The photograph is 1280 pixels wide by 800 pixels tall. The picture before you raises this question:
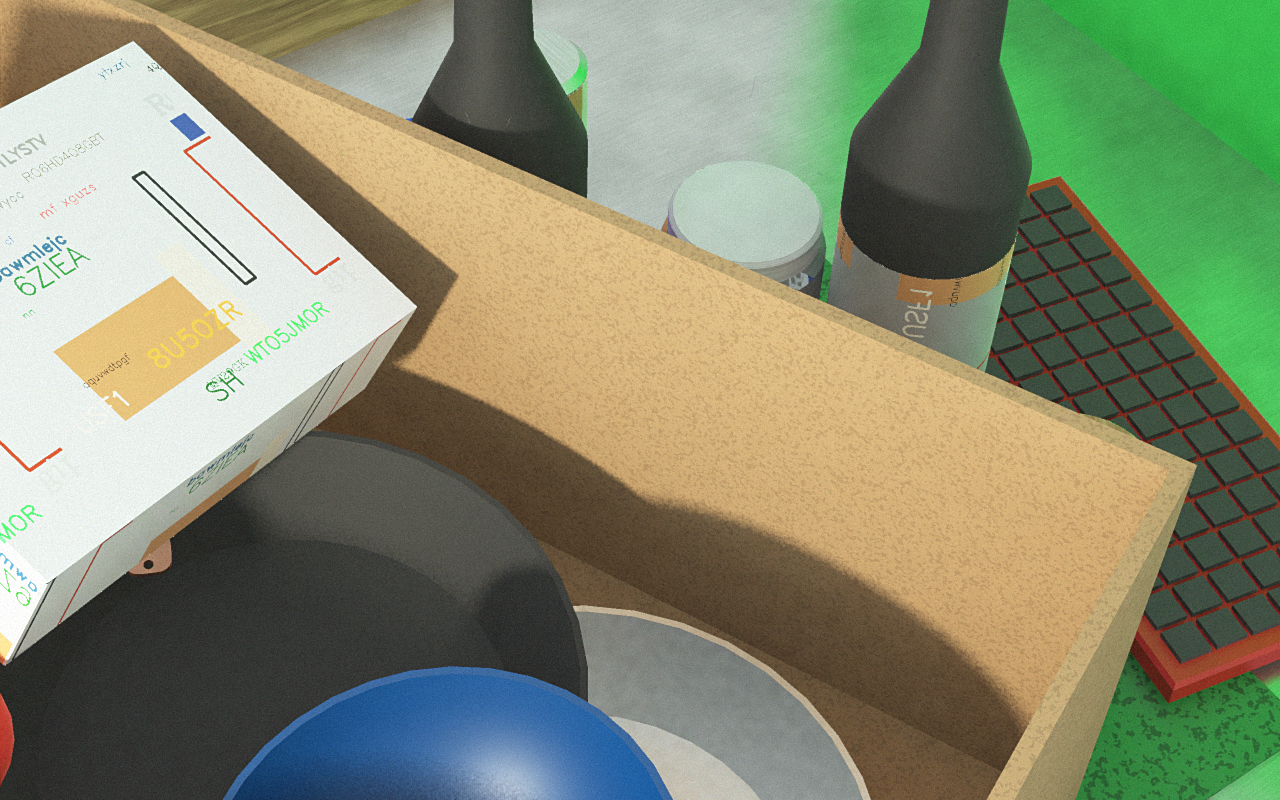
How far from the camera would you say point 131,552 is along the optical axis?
0.748 metres

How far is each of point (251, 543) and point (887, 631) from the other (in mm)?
267

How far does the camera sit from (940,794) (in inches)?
34.63

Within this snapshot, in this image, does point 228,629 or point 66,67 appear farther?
point 66,67

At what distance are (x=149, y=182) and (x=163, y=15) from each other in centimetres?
9.5

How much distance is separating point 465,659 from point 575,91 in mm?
285

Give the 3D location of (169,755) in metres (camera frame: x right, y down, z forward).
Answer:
(-0.183, 0.138, 0.815)

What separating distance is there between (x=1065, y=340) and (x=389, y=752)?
44.8cm

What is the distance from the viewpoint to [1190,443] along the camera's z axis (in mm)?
998

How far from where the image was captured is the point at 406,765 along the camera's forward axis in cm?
74.9

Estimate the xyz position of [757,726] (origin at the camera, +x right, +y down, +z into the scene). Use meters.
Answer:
(0.049, 0.135, 0.869)

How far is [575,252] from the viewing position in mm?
811

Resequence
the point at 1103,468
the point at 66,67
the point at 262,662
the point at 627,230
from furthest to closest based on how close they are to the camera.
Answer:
the point at 66,67 → the point at 262,662 → the point at 627,230 → the point at 1103,468

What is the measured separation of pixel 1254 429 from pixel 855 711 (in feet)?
0.830

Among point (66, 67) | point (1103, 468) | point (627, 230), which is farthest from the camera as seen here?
point (66, 67)

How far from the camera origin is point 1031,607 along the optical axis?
0.806 meters

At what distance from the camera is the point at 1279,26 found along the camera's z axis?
1.125m

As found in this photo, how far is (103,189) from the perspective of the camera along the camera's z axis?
2.593ft

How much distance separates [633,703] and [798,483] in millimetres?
131

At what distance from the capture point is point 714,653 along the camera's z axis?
0.874 m

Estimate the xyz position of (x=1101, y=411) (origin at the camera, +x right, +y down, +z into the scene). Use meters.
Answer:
(0.222, 0.006, 1.006)

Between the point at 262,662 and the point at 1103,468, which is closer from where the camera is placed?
the point at 1103,468
